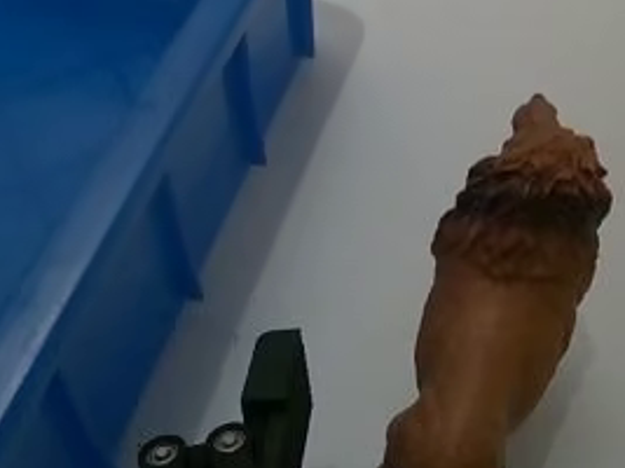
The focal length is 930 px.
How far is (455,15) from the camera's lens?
316 millimetres

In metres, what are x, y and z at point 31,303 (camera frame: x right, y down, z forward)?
(-0.045, 0.011, 0.163)

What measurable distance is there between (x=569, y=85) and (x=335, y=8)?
0.086m

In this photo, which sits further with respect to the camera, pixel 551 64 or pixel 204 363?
pixel 551 64

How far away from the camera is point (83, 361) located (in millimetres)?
189

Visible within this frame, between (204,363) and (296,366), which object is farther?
(204,363)

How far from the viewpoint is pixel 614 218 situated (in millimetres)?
260

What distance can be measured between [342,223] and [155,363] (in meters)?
0.063

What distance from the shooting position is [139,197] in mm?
181

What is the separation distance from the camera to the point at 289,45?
0.920ft

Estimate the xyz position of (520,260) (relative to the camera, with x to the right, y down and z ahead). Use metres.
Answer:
(0.040, 0.005, 0.178)

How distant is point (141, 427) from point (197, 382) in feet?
0.052

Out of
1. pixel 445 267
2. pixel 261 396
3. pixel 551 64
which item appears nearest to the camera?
pixel 261 396

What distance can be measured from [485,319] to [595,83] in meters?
0.148

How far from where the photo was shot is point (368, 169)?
275 millimetres

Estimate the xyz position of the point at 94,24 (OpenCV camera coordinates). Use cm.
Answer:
(-7.0, -6.9, 30.9)

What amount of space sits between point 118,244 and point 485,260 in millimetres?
68

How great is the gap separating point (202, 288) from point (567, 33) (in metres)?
0.157

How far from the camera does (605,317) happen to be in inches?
9.42

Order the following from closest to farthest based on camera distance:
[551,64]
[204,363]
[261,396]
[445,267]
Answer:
1. [261,396]
2. [445,267]
3. [204,363]
4. [551,64]

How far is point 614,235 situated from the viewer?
25.6 centimetres

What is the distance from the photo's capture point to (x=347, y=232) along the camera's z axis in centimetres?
26.0
